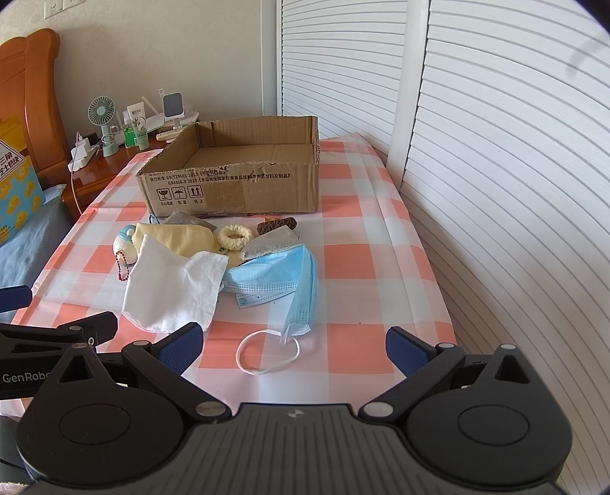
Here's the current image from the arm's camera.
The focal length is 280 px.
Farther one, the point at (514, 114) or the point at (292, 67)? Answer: point at (292, 67)
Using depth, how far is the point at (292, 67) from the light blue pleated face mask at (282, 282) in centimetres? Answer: 90.2
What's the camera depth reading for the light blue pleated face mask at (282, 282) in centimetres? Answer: 28.0
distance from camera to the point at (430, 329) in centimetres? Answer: 25.5
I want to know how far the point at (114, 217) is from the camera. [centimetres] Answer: 40.0
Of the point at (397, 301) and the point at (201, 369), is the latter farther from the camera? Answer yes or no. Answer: No
